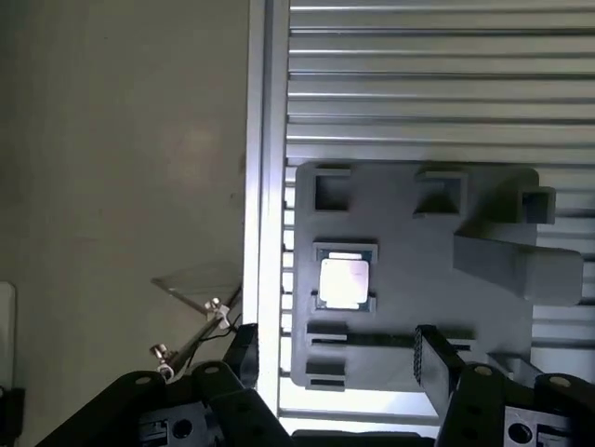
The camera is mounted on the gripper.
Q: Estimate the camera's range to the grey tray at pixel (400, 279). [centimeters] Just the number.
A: 33.0
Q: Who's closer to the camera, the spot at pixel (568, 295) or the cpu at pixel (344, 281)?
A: spot at pixel (568, 295)
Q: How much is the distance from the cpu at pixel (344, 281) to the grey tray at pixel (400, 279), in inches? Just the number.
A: 2.1
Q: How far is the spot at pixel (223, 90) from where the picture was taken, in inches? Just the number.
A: 46.1
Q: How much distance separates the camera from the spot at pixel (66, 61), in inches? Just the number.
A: 47.6
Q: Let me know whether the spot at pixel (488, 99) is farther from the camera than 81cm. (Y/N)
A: N
